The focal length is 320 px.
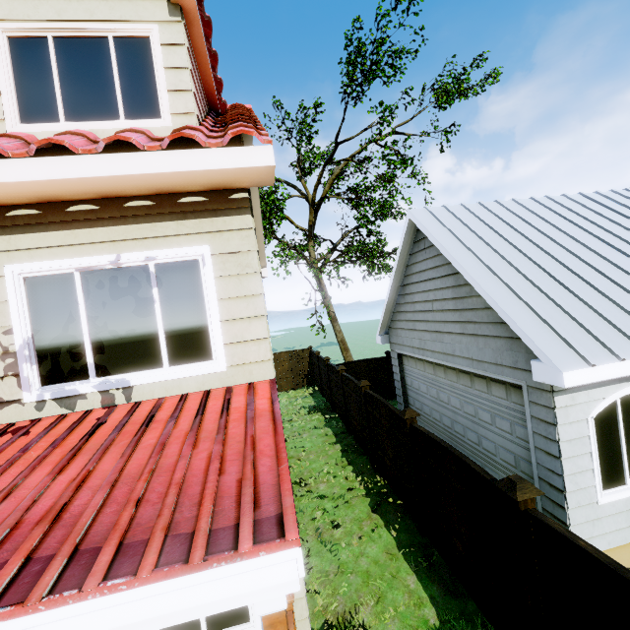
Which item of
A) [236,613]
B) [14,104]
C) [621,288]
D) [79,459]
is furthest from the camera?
[621,288]

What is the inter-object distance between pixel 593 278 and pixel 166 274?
22.5ft

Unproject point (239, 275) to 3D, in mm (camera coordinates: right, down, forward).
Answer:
(-846, -448, 3539)

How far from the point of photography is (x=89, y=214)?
3.29m

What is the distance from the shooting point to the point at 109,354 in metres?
3.37

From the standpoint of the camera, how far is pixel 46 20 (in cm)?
323

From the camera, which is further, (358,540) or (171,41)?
(358,540)

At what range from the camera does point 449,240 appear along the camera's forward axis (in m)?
6.45

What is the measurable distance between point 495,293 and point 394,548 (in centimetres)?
498

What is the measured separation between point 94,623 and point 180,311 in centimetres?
255

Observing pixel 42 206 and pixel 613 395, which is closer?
pixel 42 206

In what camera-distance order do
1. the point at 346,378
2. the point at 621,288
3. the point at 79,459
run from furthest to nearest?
the point at 346,378, the point at 621,288, the point at 79,459

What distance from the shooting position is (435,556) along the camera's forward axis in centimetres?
554

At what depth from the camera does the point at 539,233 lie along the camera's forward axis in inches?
263

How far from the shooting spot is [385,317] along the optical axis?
1006cm

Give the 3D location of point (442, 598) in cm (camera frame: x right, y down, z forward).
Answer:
(194, 430, 479)

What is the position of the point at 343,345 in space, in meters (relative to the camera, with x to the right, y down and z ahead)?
(1.83, 1.96, 20.59)

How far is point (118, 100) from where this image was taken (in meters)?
3.37

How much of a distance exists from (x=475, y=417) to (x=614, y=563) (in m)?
4.27

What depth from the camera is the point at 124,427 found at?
2.86 m

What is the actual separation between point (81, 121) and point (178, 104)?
1022 mm

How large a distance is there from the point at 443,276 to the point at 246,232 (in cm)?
496

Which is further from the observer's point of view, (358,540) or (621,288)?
(358,540)
